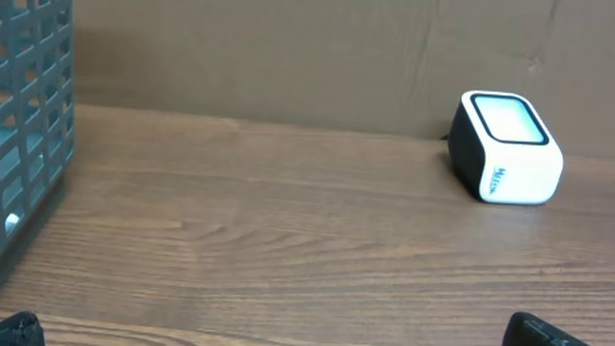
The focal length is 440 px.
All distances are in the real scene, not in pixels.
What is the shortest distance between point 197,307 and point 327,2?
41.5 centimetres

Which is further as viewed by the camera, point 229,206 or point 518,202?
point 518,202

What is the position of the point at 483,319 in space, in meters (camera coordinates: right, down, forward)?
(0.132, 0.111, 0.340)

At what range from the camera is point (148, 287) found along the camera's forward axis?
0.32m

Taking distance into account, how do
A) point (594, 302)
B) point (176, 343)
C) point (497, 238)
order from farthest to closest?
1. point (497, 238)
2. point (594, 302)
3. point (176, 343)

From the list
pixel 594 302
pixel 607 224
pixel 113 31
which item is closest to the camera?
pixel 594 302

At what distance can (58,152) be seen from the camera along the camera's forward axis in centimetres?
36.1

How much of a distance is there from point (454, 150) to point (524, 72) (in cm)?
16.3

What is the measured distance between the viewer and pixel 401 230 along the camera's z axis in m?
0.43

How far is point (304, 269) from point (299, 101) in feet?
1.04

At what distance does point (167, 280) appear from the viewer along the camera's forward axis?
326 millimetres

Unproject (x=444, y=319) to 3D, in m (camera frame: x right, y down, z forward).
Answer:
(0.102, 0.110, 0.334)

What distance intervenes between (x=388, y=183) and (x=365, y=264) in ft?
0.49

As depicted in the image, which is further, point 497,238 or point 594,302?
point 497,238

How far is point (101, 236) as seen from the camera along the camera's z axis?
1.174 ft

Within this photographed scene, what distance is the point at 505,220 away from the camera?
18.59 inches

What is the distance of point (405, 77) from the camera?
60.9 centimetres

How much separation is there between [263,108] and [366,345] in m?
0.40

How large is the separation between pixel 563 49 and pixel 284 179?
40.7 cm

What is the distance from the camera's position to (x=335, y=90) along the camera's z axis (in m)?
0.61

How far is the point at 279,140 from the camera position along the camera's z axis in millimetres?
571

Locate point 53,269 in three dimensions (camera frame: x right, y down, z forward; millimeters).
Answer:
(-196, 75, 317)

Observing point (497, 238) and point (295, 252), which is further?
point (497, 238)
